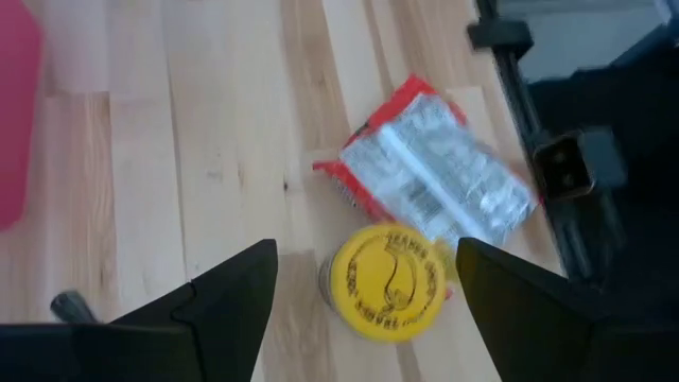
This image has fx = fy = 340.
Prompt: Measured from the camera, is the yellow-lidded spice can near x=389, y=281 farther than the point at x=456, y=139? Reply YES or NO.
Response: NO

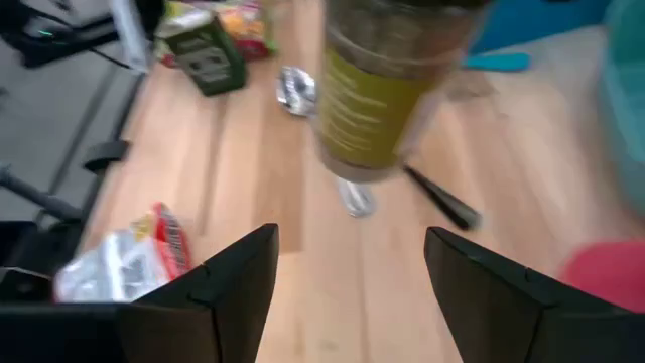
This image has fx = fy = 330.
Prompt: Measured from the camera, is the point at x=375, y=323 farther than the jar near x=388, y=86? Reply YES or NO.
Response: YES

